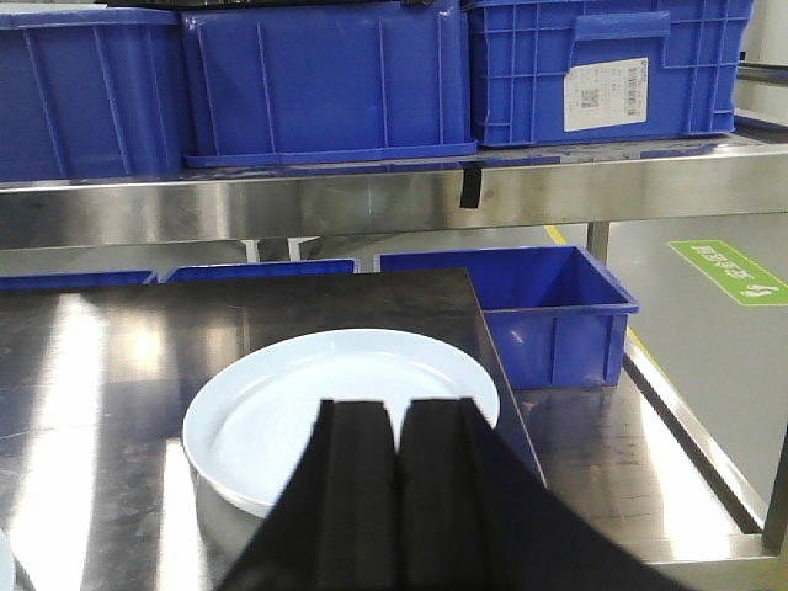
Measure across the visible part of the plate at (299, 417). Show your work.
True size ≈ 18.5 cm
Edge pixels: (190, 461), (463, 353)
Apparent size = √((463 − 190)² + (461 − 353)²) = 294 px
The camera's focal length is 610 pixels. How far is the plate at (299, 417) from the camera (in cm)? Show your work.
Depth = focal length × true size / apparent size = 610 × 18.5 / 294 = 38.4 cm
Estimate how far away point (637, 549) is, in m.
0.84
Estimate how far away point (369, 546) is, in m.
0.08
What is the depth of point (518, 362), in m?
1.19
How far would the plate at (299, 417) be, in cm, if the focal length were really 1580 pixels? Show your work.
Depth = focal length × true size / apparent size = 1580 × 18.5 / 294 = 99.4 cm
